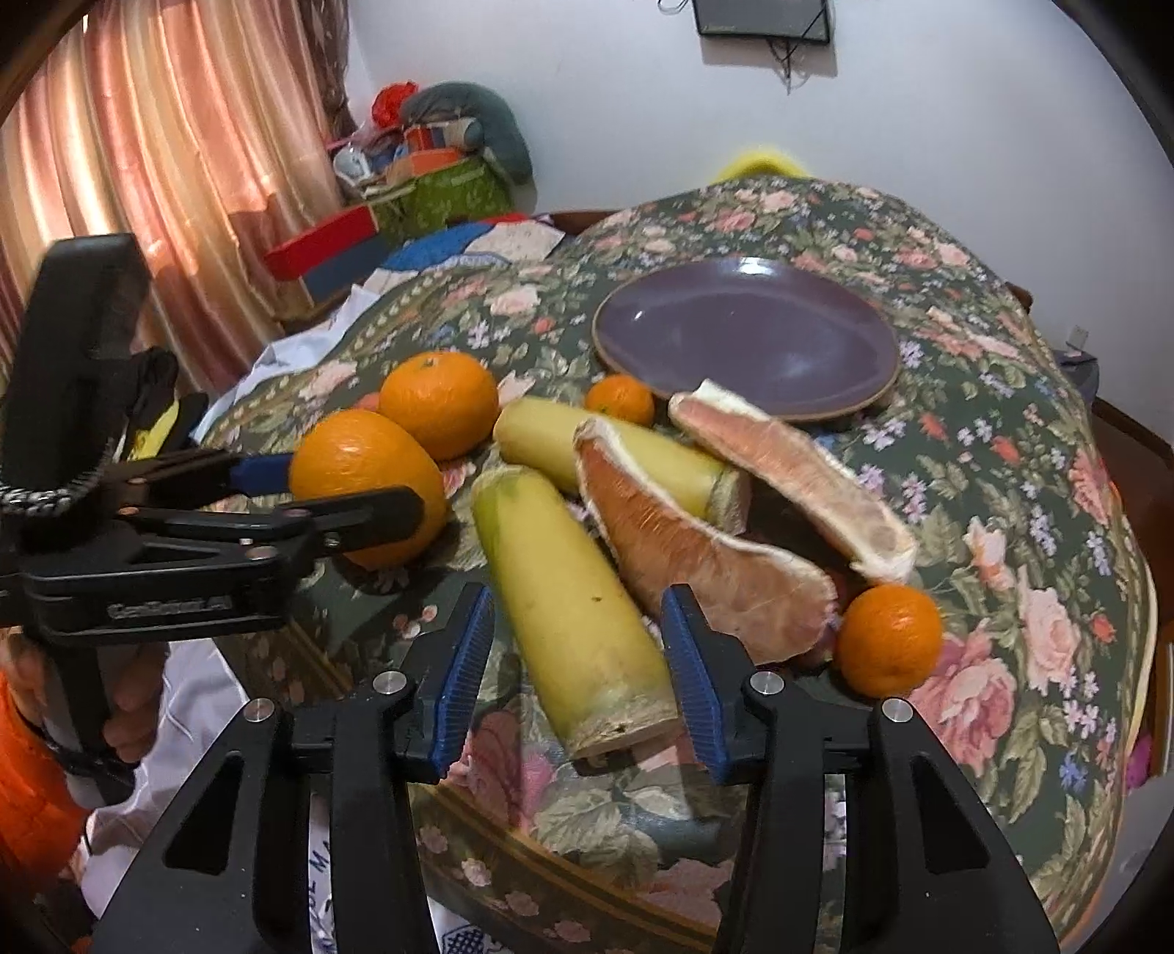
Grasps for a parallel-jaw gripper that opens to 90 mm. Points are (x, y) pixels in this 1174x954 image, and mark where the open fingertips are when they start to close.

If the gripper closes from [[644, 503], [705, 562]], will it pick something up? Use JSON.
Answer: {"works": false, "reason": "too_narrow"}

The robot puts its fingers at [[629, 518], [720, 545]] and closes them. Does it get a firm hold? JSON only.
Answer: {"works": false, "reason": "too_narrow"}

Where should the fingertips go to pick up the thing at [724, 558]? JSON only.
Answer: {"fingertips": [[641, 560], [701, 505]]}

